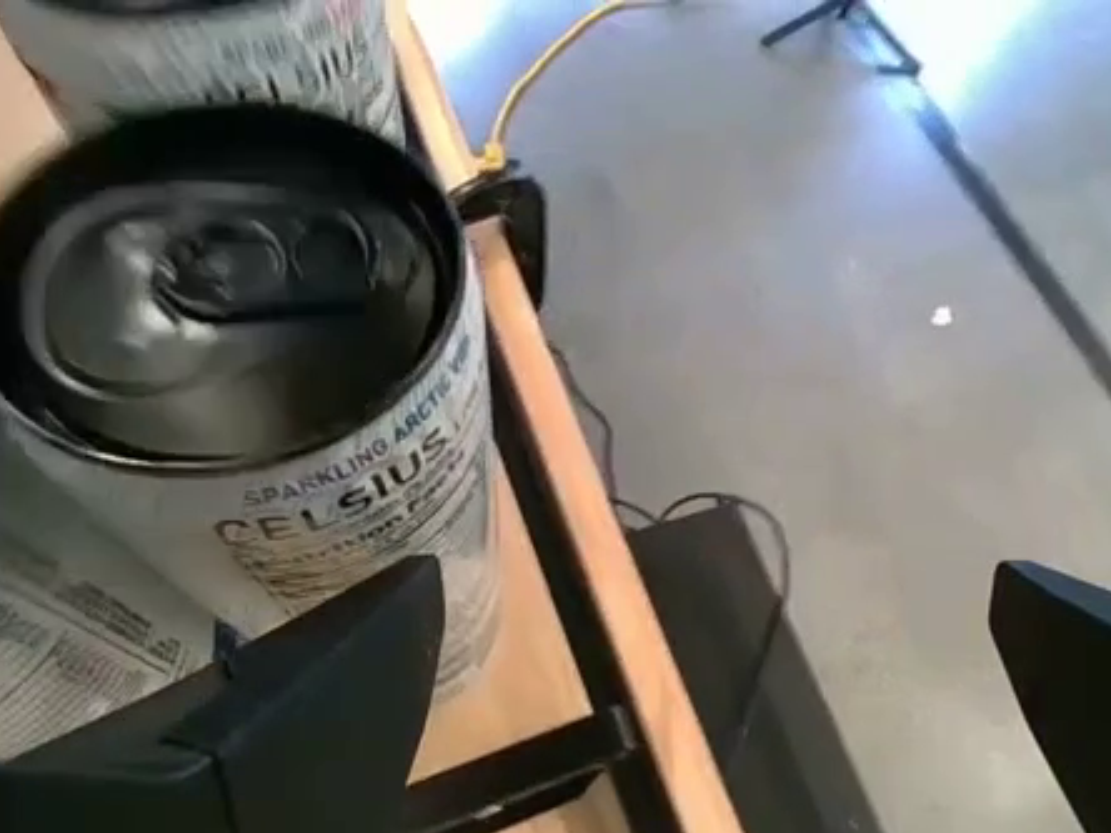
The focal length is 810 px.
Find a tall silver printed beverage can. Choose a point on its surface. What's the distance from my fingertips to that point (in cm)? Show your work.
Where the fingertips would meet: at (740, 586), depth ≈ 10.9 cm
Tall silver printed beverage can: at (226, 301), depth ≈ 9.0 cm
Ahead = object depth - fingertip depth = 9.0 - 10.9 = -1.9 cm
Right of the fingertips ≈ -6.0 cm
Down from the fingertips ≈ -3.5 cm
Straight-line distance = √(ahead² + right² + down²) = √((-1.9)² + (-6.0)² + (-3.5)²) = 7.2 cm
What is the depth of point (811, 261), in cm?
166.0
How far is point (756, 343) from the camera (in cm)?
154.3
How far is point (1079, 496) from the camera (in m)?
1.495
